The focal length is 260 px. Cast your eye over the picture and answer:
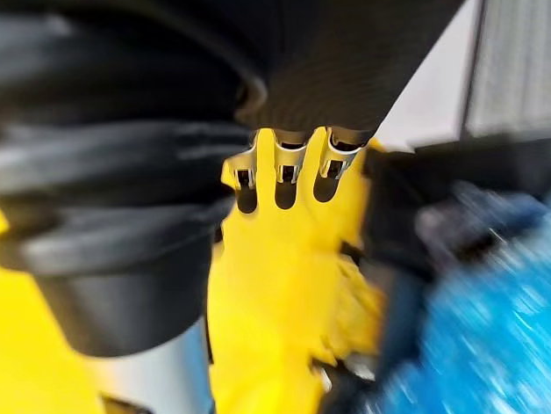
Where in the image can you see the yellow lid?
(278, 260)

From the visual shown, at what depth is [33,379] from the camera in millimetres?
164

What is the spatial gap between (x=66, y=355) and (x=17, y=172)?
0.196m

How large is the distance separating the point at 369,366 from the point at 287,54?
212 mm

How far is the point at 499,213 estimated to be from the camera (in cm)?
16.4

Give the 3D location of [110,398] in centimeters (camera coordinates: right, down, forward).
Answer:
(-4.2, 4.9, 6.4)

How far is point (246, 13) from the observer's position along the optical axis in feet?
0.155

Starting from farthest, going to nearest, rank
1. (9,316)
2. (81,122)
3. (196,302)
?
(9,316)
(196,302)
(81,122)

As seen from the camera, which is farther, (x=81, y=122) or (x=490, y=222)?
(x=490, y=222)

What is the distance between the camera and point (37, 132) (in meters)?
0.043

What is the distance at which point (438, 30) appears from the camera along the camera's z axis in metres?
0.061

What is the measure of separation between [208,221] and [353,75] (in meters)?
0.052

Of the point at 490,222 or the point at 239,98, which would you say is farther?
the point at 490,222

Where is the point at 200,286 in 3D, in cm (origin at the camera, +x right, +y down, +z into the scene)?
(-2.0, 2.2, 7.1)

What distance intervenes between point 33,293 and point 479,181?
0.307 m

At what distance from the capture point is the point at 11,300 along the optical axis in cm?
15.8

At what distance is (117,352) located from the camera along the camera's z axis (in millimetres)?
60

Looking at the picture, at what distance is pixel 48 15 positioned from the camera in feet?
0.114
